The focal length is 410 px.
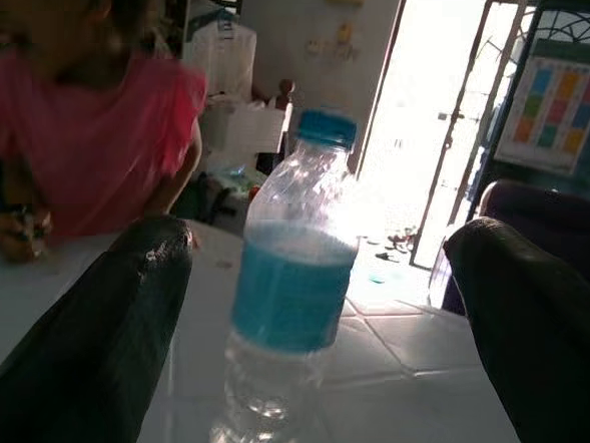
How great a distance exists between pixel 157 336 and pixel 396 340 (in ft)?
1.643

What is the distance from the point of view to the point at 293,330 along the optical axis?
229mm

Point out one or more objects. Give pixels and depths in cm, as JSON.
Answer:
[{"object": "bottle", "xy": [290, 309], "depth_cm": 22.5}]

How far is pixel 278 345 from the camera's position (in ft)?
0.762

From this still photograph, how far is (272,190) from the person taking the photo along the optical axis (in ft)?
0.770

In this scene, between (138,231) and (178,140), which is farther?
(178,140)

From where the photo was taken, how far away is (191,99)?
0.822 metres

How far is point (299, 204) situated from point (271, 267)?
3.7 centimetres

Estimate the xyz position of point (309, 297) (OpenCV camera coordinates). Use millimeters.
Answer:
(8, 42, 225)

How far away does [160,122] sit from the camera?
0.814 meters

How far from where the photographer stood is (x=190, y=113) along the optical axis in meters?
0.828

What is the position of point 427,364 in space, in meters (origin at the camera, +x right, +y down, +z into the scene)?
(0.158, 0.170, 0.486)

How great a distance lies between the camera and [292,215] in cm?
22.4

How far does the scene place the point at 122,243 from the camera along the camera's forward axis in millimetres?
82

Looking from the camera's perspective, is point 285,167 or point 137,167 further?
point 137,167

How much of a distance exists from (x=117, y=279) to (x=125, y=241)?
1.7cm

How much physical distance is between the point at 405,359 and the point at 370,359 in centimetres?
4.7

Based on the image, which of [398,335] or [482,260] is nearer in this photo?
[482,260]
